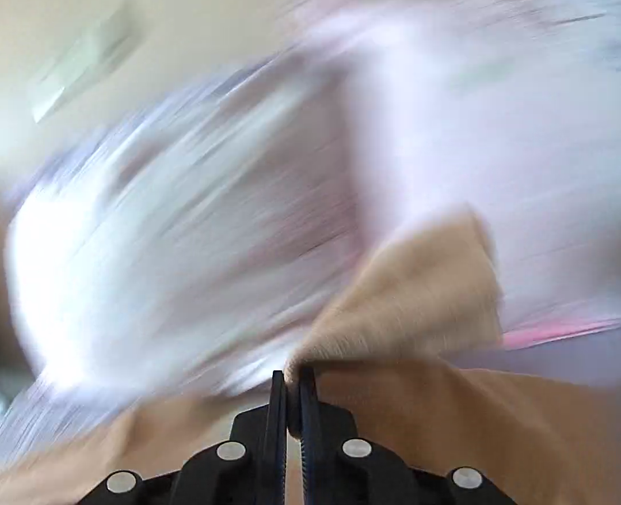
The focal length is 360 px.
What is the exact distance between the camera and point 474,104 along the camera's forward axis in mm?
272

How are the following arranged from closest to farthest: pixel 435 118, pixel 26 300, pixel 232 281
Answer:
pixel 435 118 < pixel 232 281 < pixel 26 300

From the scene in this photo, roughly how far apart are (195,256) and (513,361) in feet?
1.073

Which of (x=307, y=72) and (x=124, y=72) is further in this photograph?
(x=124, y=72)

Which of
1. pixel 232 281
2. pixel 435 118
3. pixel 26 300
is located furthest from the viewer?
pixel 26 300

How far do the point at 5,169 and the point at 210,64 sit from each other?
50.7 centimetres

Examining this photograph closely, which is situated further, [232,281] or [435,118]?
[232,281]

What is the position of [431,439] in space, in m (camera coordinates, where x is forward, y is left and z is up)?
(0.125, -0.051, -0.075)

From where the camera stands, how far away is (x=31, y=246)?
41.7 centimetres

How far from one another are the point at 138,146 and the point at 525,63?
15.45 inches

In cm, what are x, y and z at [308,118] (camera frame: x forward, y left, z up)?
(32.1, 0.1, 12.7)

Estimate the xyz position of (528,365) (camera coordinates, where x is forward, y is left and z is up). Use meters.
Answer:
(0.273, -0.205, -0.098)

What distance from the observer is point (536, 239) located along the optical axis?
0.280 metres

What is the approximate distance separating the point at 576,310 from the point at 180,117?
0.469m

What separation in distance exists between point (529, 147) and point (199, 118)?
0.311 meters

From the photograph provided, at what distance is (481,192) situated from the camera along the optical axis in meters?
0.287

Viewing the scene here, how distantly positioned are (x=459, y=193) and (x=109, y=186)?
364 mm

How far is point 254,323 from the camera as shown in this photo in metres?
0.352

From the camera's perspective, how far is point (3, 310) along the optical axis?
0.622 meters

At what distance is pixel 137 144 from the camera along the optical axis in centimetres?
34.3

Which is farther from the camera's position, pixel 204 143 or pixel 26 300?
pixel 26 300

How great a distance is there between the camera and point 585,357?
0.253m

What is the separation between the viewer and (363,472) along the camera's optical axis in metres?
0.063
